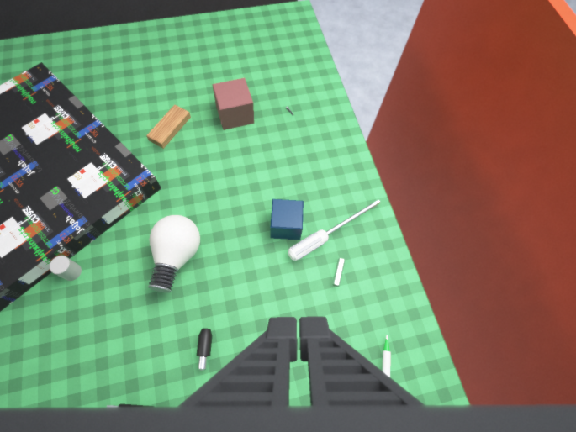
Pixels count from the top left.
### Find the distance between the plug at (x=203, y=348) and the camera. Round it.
39 cm

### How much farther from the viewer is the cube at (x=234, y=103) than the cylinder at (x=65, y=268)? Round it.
8 cm

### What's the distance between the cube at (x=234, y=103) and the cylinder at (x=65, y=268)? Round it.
28 cm

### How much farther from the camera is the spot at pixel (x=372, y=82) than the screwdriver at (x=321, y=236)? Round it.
108 cm

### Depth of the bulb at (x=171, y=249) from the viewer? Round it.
40 cm

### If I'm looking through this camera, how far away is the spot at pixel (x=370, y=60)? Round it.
158 cm

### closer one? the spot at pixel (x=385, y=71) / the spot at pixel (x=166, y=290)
The spot at pixel (x=166, y=290)

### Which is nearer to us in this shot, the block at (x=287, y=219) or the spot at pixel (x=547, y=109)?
The block at (x=287, y=219)

